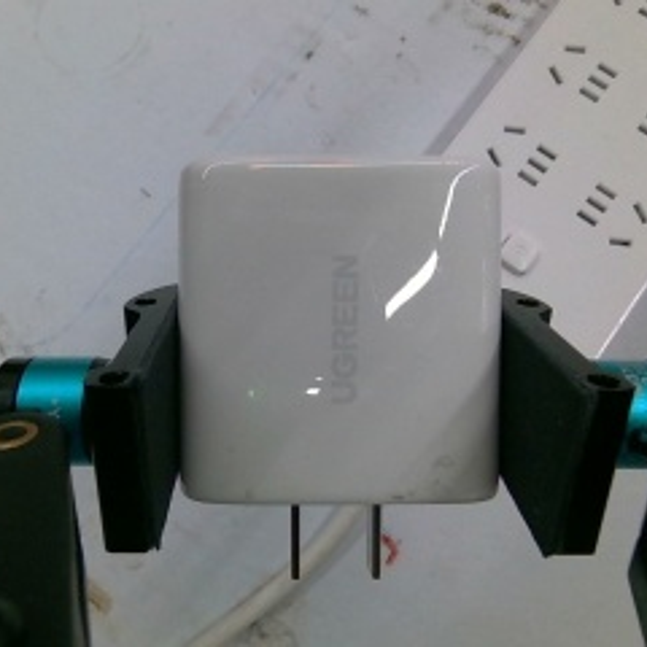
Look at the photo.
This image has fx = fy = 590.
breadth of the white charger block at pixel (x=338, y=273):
5 cm
